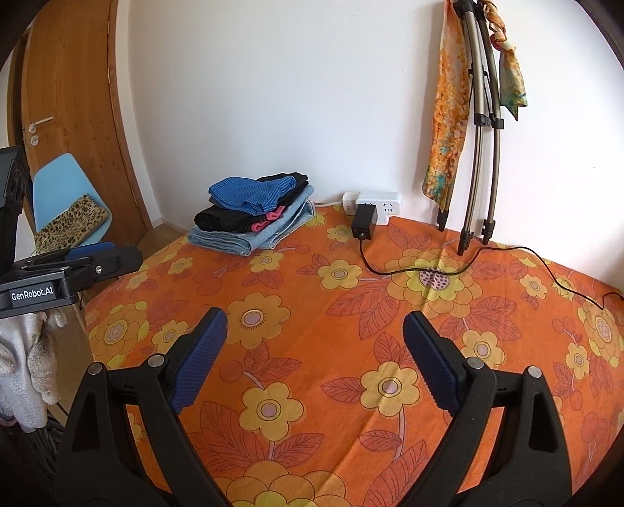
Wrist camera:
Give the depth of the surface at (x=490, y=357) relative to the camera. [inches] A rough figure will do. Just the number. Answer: 8
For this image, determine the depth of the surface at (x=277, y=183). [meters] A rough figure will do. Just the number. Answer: 0.49
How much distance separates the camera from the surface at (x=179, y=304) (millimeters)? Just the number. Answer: 362
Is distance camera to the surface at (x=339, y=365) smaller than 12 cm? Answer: No.
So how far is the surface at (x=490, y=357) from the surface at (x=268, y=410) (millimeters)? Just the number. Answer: 272
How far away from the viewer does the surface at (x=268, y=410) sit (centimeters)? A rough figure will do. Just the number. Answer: 21
